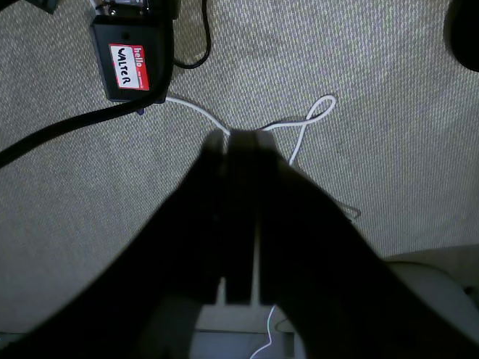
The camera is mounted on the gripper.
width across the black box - 11cm
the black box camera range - 65cm
